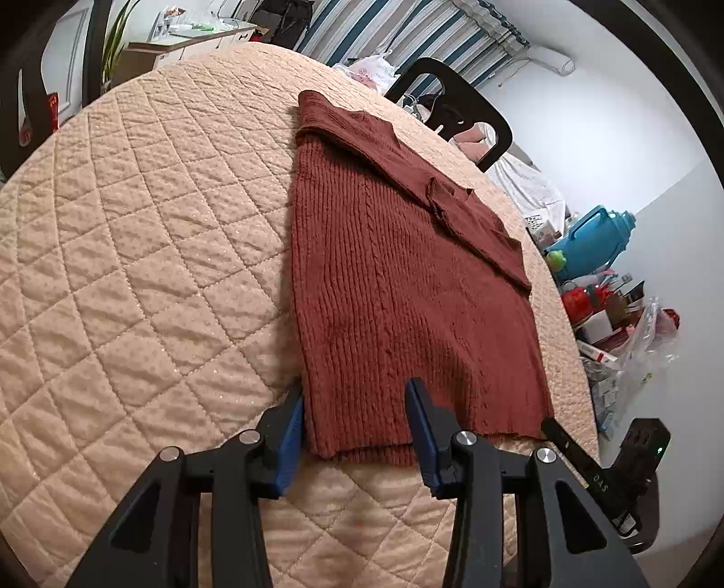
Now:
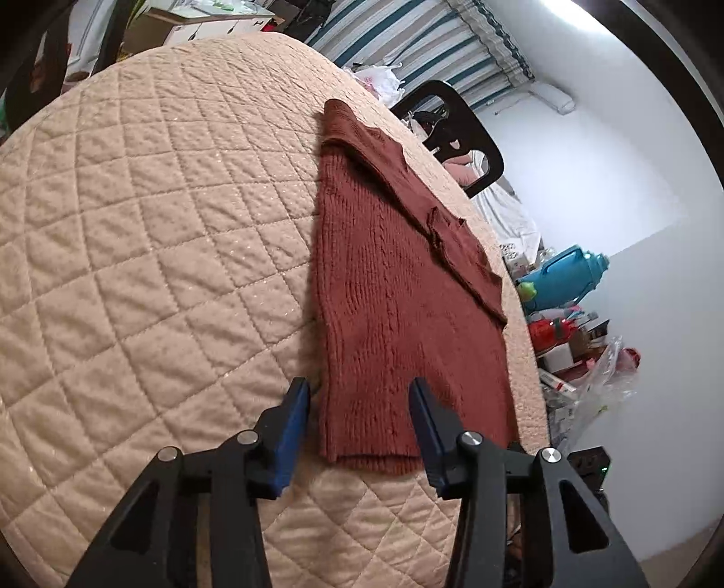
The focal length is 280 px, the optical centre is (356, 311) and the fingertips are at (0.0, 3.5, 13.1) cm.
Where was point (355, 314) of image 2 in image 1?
[337, 298]
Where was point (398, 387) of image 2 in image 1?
[399, 370]
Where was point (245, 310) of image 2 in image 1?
[209, 309]
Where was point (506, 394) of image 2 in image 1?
[536, 370]
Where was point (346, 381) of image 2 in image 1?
[330, 371]
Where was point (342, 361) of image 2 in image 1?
[322, 350]
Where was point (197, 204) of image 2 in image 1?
[162, 217]
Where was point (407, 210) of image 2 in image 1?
[399, 184]
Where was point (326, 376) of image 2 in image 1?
[304, 369]
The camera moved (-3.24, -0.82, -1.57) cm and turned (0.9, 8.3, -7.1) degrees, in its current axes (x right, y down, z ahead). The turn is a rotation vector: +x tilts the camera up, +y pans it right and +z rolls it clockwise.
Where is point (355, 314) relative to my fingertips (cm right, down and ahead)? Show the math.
Same point in image 1: (337, 298)
Lens distortion: small
Corrected for the turn = (337, 298) rotated by (-0.9, -8.3, 7.1) degrees = (297, 297)
Parallax in x = 297 - 355 = -58 px
Pixels from centre = 297 - 356 = -59 px
Depth = (focal length * move right - pixels from centre * move ahead) / parallax = (280 * (-3.24) - (-59) * (-1.57)) / (-58) = (-907.2 - 92.63) / (-58) = -999.83 / (-58) = 17.2 cm
Right of the camera = (x - centre x) * depth / focal length = (355 - 356) * 17.2 / 280 = -0.1 cm
Down from the camera = (y - centre y) * depth / focal length = (314 - 311) * 17.2 / 280 = 0.2 cm
Offset = (right, down, depth) - fingertips = (-0.1, 0.2, 17.2) - (0.0, 3.5, 13.1) = (-0.1, -3.3, 4.1) cm
Would closing now pinch that exact spot? no
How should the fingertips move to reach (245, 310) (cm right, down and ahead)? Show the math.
Same point in image 1: (209, 309)
Lens distortion: too large to triangulate
Depth by eye ≈ 12.2 cm
Right of the camera ≈ -5.2 cm
Down from the camera ≈ -0.1 cm
Offset = (right, down, depth) - fingertips = (-5.2, -0.1, 12.2) - (0.0, 3.5, 13.1) = (-5.2, -3.6, -0.9) cm
Would closing now pinch that exact spot? no
